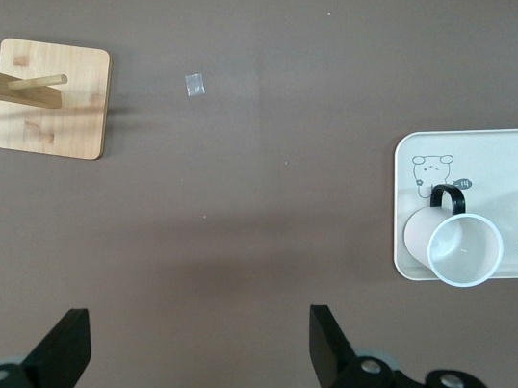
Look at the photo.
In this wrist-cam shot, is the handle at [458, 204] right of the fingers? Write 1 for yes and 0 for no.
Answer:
1
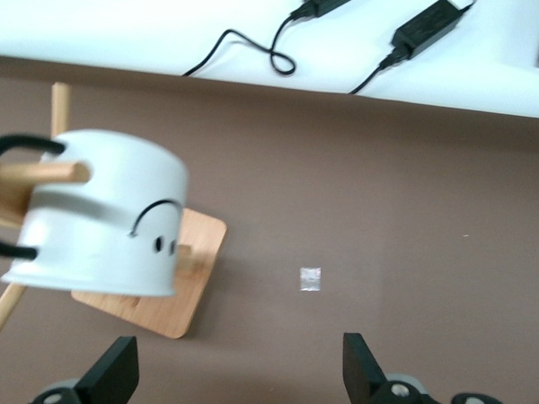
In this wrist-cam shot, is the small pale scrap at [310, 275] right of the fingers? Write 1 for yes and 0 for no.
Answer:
1
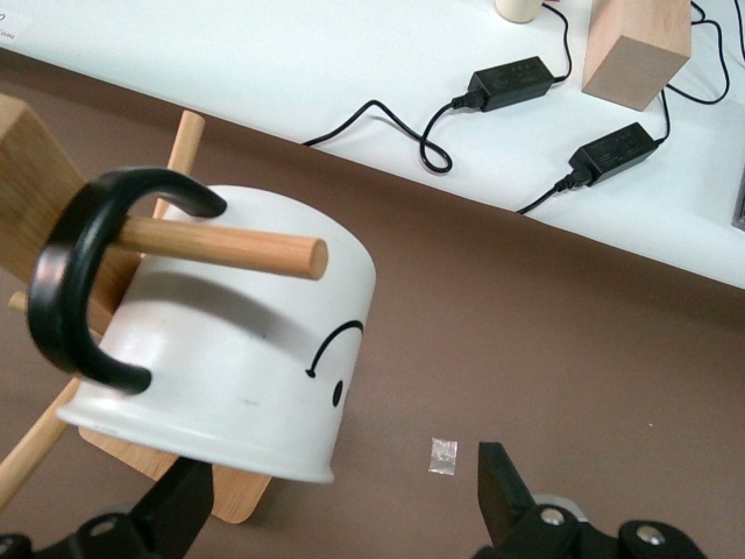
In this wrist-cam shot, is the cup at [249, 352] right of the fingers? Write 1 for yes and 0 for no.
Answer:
0
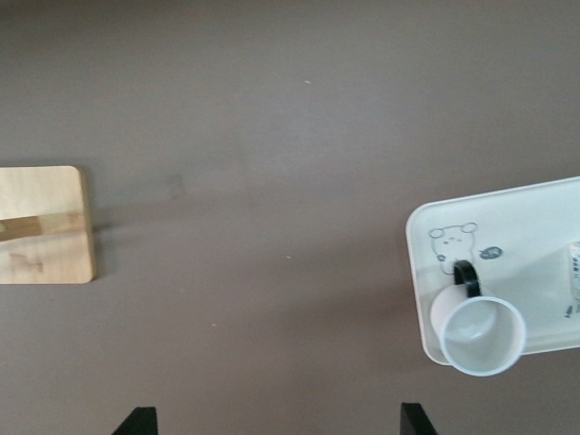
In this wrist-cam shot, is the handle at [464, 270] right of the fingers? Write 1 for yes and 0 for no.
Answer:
1
